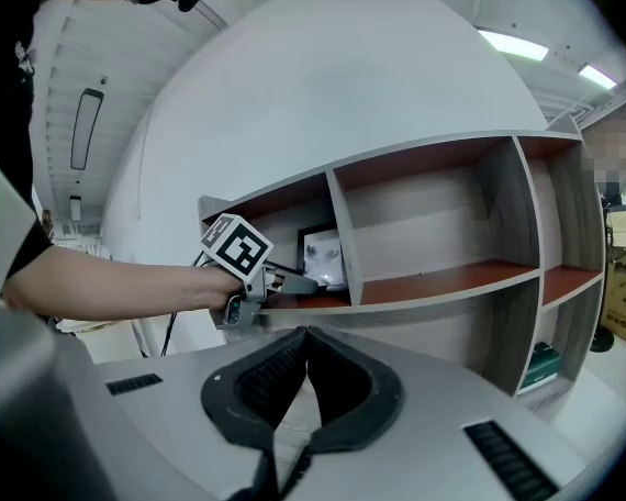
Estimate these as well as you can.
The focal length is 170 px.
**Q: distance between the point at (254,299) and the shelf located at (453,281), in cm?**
It's about 30.7 centimetres.

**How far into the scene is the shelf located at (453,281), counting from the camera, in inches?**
Approximately 8.6 inches.

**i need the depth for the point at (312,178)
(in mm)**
248 millimetres.

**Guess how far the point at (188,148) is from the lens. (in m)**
The camera is 0.540 metres from the point at (188,148).

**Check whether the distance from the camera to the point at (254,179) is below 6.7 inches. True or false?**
False.

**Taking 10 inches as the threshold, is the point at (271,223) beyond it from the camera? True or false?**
True.

